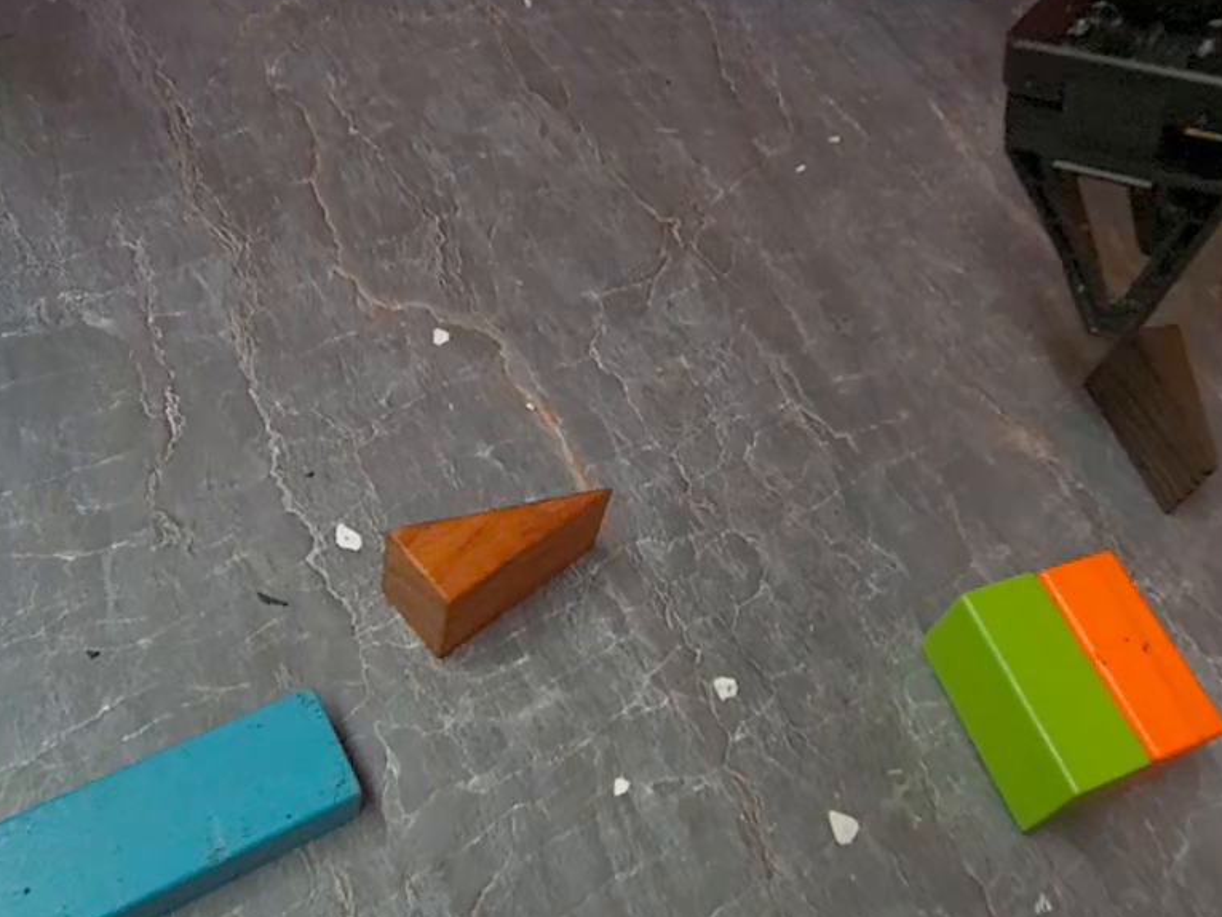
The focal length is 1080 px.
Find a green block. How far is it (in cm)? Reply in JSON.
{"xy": [1053, 737], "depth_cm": 29.4}
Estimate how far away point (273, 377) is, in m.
0.33
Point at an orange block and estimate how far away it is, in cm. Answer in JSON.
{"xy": [1126, 644], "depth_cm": 31.7}
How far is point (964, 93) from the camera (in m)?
0.51
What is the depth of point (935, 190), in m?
0.46
